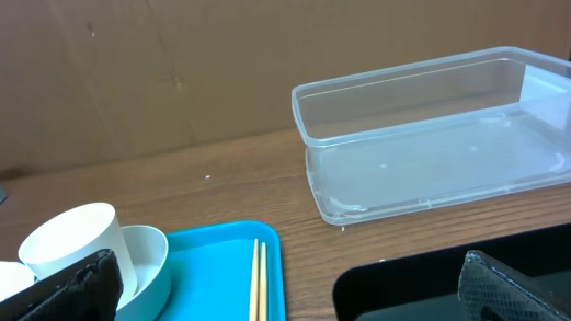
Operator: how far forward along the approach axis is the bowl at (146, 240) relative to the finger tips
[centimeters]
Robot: 20.6cm
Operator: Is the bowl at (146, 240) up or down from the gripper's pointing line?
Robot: down
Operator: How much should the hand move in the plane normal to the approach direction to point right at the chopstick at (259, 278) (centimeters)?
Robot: left: 2.8cm and down: 18.4cm
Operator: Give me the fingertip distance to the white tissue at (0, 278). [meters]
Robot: 0.411m
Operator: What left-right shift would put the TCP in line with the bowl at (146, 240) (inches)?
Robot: left: 5.6in
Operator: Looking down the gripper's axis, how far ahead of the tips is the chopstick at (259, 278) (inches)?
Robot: 6.9in
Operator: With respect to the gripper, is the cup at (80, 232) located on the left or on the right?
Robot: left
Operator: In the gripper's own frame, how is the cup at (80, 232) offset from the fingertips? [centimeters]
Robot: left: 17.7cm, down: 12.5cm and forward: 16.6cm
